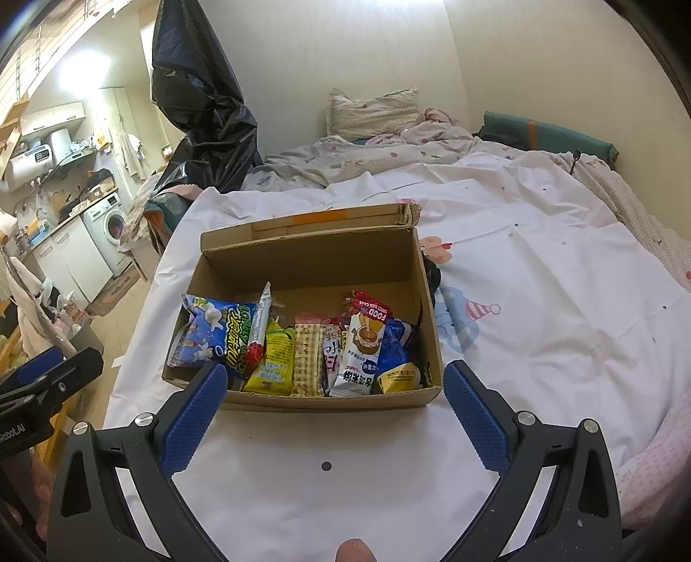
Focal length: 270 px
### Relative to the camera, is the spot at pixel x=139, y=386 nearer than the spot at pixel x=328, y=458? Write 1 for yes and 0 for no.
0

### Compare the depth of the spot at pixel x=456, y=442 and the spot at pixel x=540, y=279; which is closer to the camera?
The spot at pixel x=456, y=442 is nearer the lens.

### i need the depth for the spot at pixel x=341, y=230
[mm]
297 mm.

### How far is it from the spot at pixel x=540, y=279 over to the spot at pixel x=456, y=442? [mm]
About 268 mm, straight-line.

### Find the real distance, not the image one, between the spot at pixel x=441, y=495 and the spot at pixel x=341, y=230. [mm]
roughly 295 mm

### Tell me the distance from the viewpoint to the spot at pixel x=321, y=118. [mm]
I'd say 1389 mm.

### Estimate the distance between the camera and the spot at pixel x=441, y=495. [mm]
I'd say 171 mm.

### How far apart are the spot at pixel x=328, y=458 and the spot at pixel x=139, y=386 in real space, point to point? [mm]
~344 mm

